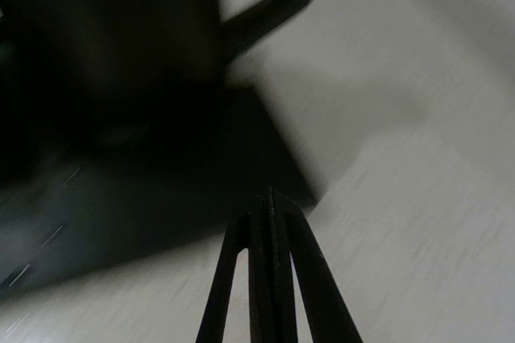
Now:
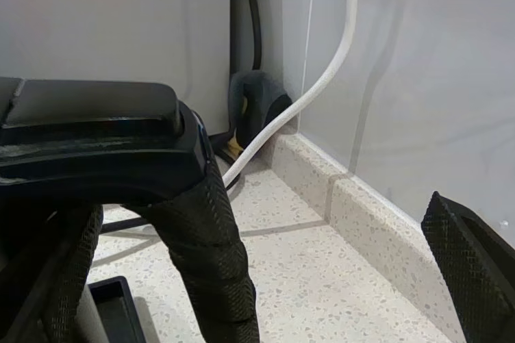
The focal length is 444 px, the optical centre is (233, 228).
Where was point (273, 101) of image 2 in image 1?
out of view
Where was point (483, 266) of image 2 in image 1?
on the gripper
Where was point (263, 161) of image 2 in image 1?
out of view
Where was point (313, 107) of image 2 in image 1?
out of view
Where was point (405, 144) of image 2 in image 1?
out of view
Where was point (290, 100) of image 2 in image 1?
out of view
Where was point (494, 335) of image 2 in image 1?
on the gripper
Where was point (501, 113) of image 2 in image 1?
out of view
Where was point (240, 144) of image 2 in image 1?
out of view
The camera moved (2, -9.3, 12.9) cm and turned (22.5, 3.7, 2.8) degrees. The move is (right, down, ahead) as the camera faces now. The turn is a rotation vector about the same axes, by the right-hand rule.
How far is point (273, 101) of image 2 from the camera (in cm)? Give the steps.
Match in image 1: out of view, so can't triangulate
Depth by eye: about 39.6 cm
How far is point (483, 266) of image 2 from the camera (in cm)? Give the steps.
Match in image 1: it moves with the camera, so can't triangulate
Depth by eye: about 9.2 cm
